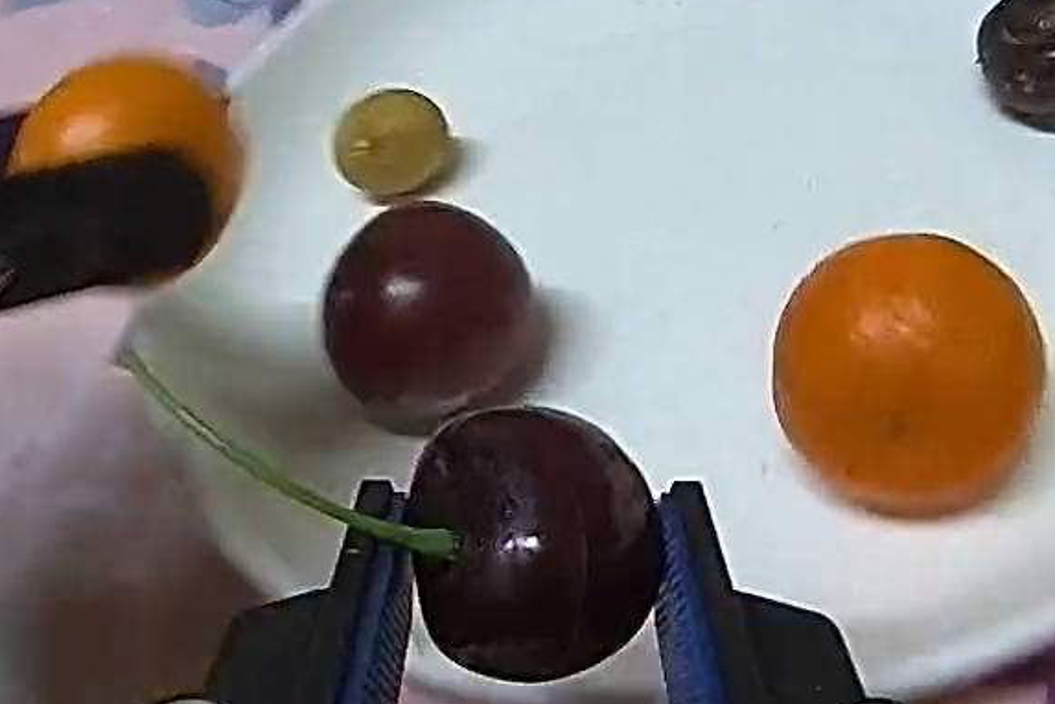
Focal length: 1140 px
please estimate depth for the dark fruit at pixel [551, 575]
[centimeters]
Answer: 10.8 cm
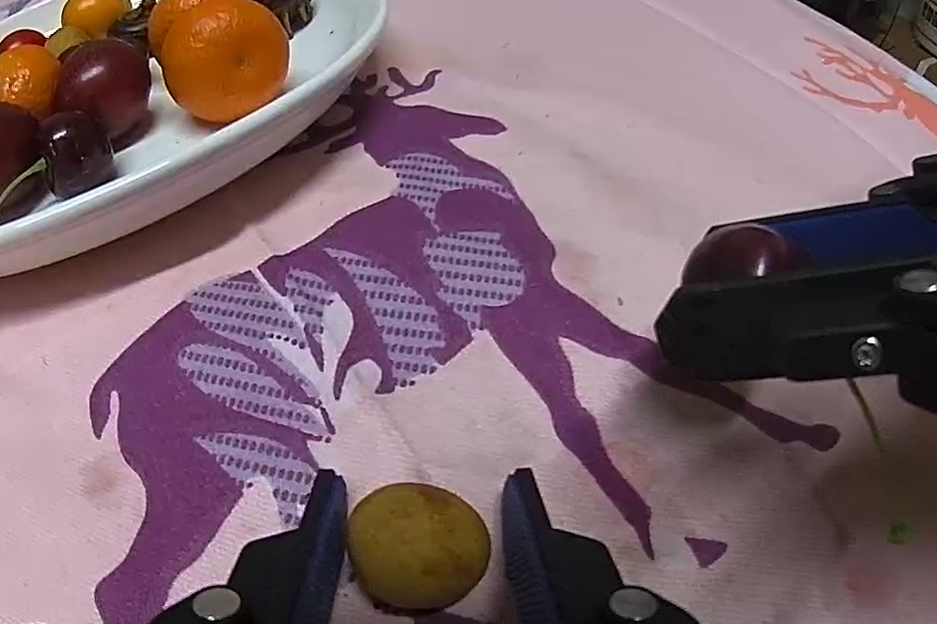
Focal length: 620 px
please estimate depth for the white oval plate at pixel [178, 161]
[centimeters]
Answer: 14.1 cm
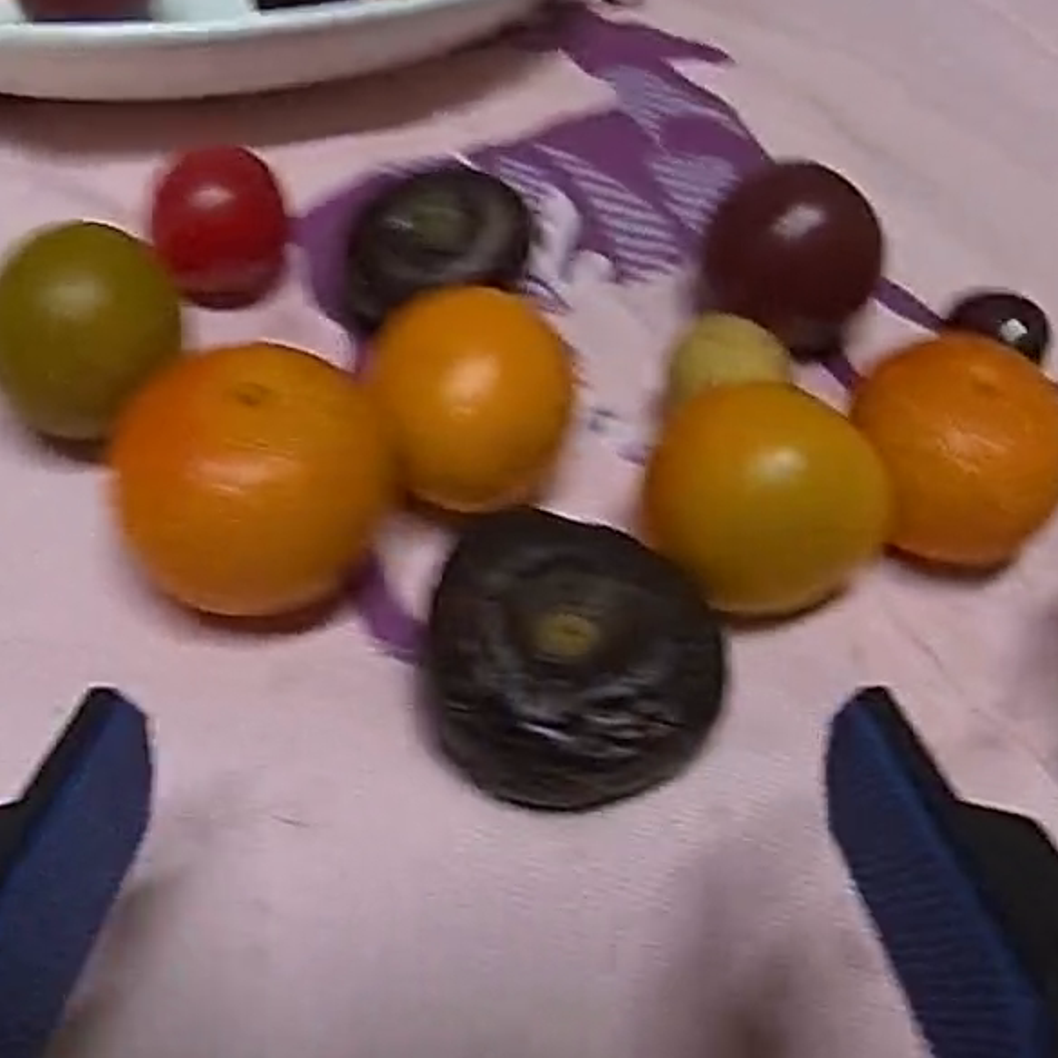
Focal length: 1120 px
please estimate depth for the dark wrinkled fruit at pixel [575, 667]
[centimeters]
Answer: 14.8 cm
